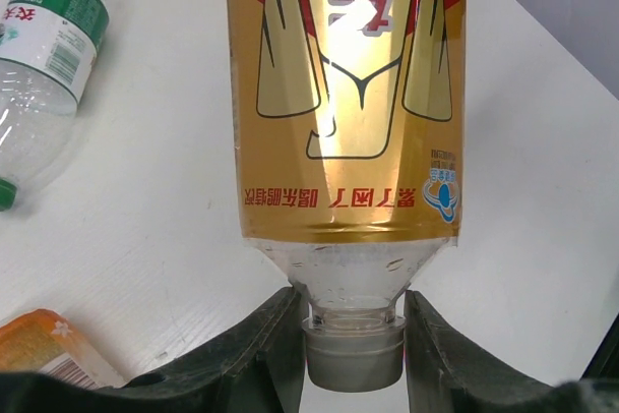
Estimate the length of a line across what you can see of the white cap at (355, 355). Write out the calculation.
True size ≈ 2.6 cm
Endpoints: (307, 357), (402, 355)
Apparent size = sqrt((402 - 307)^2 + (357 - 355)^2) = 95 px
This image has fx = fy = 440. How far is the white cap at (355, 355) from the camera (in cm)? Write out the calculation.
Distance from the camera = focal length * true size / apparent size = 440 * 2.6 / 95 = 12.0 cm
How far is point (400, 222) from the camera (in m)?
0.104
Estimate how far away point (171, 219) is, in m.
0.376
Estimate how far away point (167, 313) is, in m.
0.354
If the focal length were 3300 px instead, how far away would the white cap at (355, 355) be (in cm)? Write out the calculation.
Distance from the camera = focal length * true size / apparent size = 3300 * 2.6 / 95 = 90.3 cm
